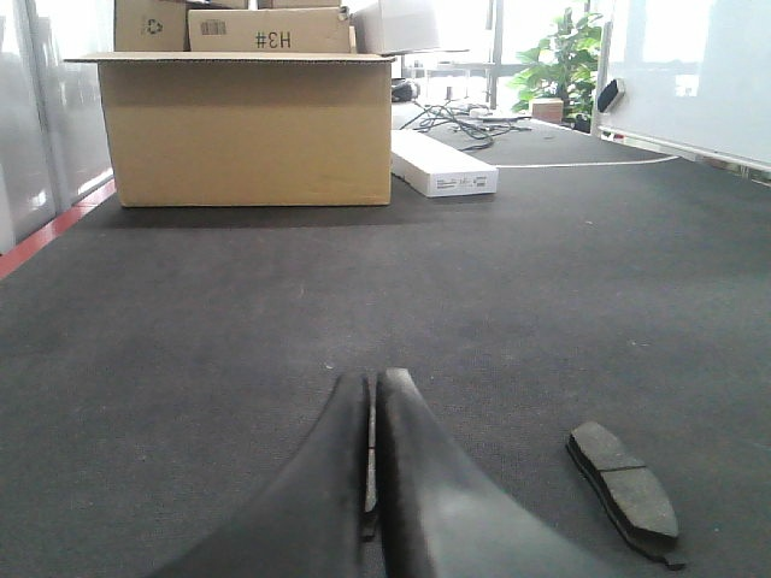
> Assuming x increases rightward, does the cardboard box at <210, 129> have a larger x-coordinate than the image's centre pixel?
No
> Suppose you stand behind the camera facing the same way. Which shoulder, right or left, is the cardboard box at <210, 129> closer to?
Left
